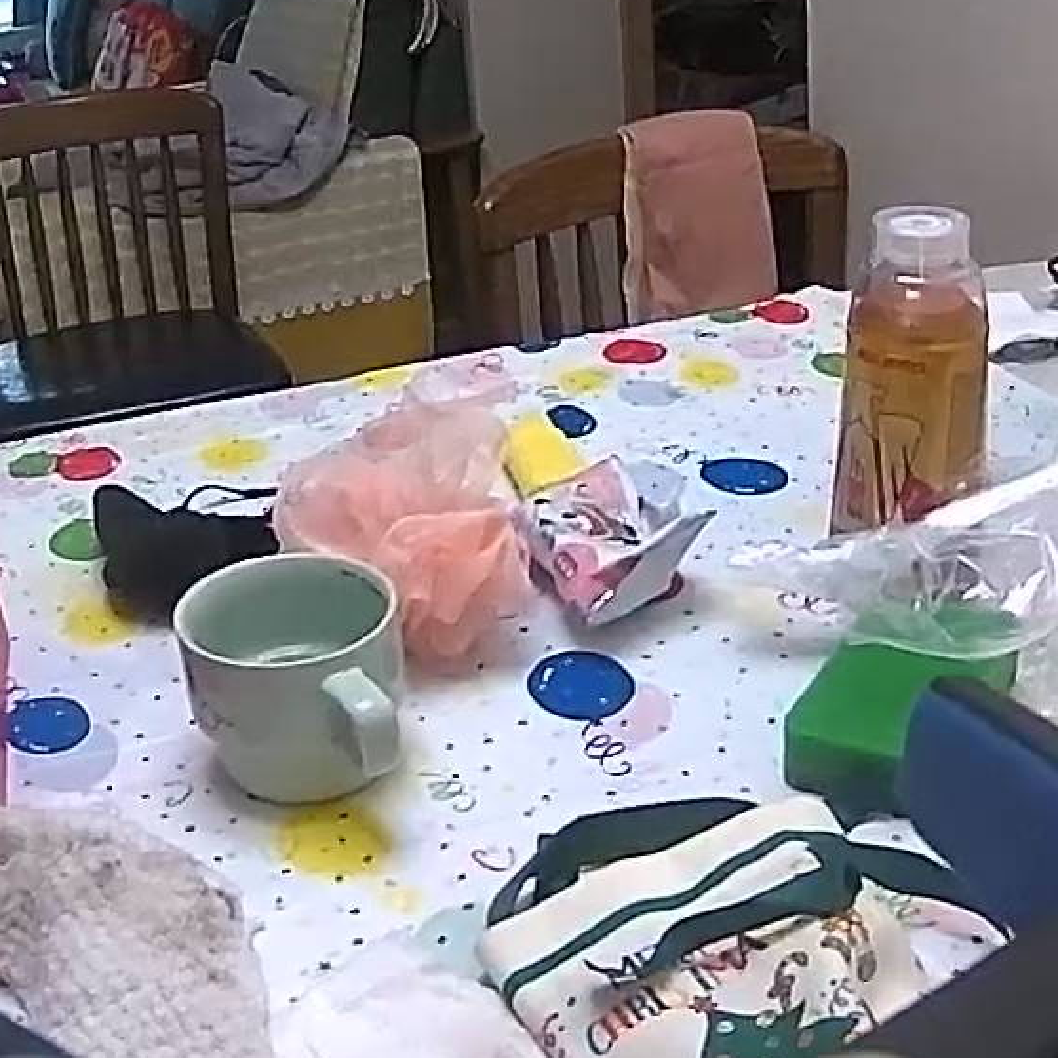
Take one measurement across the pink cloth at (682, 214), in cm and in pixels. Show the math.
True size ≈ 15.3 cm
Edge pixels: (625, 222), (768, 204)
Size in the image = √((768 − 625)² + (222 − 204)²) = 144 px
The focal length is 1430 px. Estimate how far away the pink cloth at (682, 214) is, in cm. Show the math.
Depth = focal length × true size ÷ size in the image = 1430 × 15.3 ÷ 144 = 151.9 cm
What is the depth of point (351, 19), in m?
2.328
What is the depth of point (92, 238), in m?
2.096
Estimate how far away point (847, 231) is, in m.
1.504
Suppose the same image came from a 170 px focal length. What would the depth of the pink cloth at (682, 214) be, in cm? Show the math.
Depth = focal length × true size ÷ size in the image = 170 × 15.3 ÷ 144 = 18.1 cm
